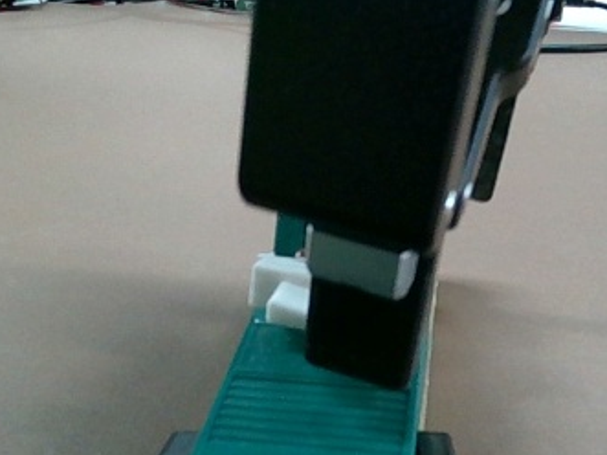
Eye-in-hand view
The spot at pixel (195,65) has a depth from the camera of 19 in.
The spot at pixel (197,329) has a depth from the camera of 9 in.
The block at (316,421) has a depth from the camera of 6 in.
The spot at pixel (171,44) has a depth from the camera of 21 in.
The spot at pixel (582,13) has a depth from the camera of 24 in.
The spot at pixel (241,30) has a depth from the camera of 23 in.
